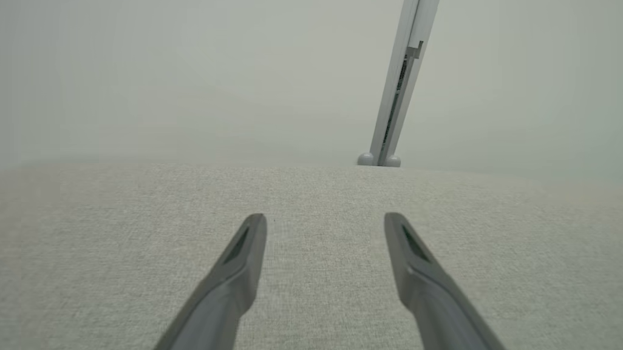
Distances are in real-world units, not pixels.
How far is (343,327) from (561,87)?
0.87 m

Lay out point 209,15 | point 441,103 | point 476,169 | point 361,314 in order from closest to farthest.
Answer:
point 361,314
point 209,15
point 441,103
point 476,169

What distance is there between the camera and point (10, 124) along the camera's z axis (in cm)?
67.5

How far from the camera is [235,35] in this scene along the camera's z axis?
2.050 ft

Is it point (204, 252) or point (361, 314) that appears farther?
point (204, 252)

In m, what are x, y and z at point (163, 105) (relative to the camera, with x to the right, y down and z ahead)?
(-0.318, -0.149, 0.680)

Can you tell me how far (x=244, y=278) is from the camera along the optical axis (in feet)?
0.26

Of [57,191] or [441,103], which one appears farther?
[441,103]

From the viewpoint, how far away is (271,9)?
607mm

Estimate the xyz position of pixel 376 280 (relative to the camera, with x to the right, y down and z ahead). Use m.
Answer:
(0.048, 0.079, 0.211)

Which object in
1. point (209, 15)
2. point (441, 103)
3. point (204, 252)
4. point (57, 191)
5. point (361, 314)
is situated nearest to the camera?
point (361, 314)

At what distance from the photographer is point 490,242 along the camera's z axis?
262mm

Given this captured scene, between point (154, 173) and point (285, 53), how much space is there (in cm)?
41.4

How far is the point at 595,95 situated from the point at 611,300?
2.551 ft

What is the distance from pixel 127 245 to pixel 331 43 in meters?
0.56

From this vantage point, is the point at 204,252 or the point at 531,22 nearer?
the point at 204,252

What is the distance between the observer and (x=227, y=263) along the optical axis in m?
0.08

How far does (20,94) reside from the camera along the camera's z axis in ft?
2.12

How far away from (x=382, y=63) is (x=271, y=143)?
31.2 centimetres

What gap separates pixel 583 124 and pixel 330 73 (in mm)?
718

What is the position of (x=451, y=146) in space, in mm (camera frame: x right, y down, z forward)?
(373, -75, 770)

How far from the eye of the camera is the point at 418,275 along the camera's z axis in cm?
7.4

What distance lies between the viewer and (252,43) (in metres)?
0.63
